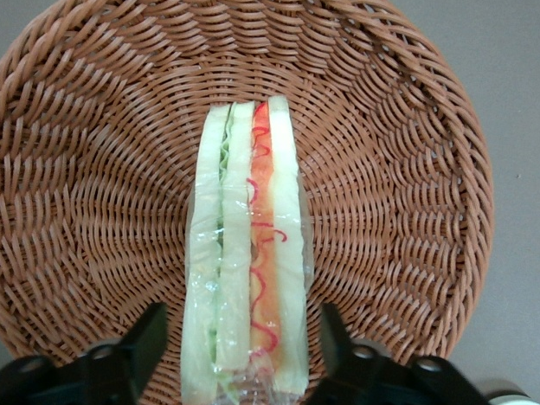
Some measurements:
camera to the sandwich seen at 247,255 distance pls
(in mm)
137

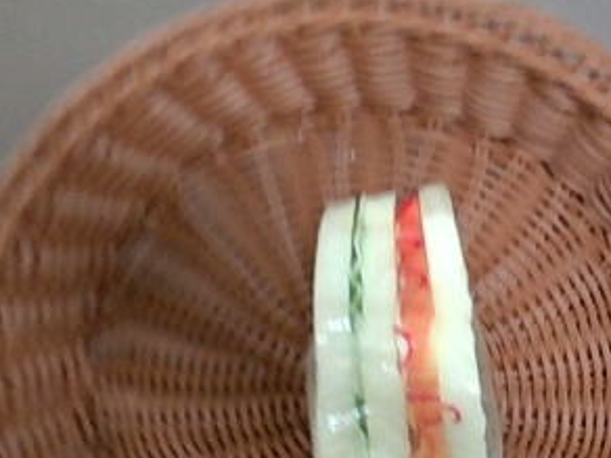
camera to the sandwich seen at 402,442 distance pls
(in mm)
225

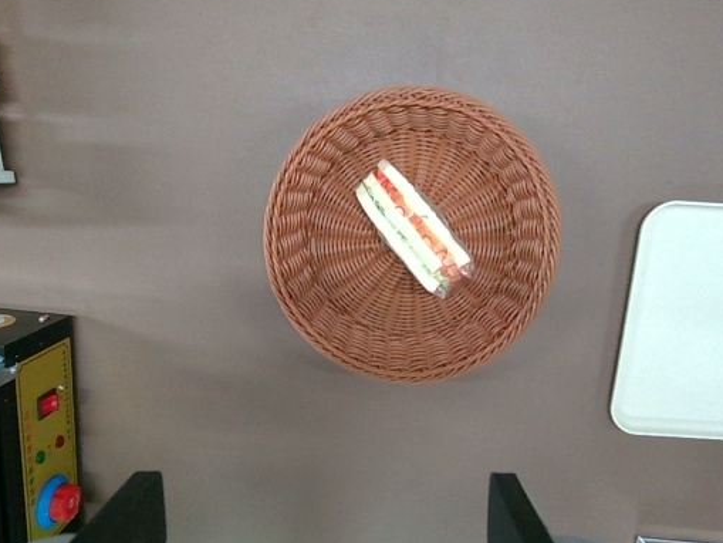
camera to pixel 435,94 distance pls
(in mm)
519

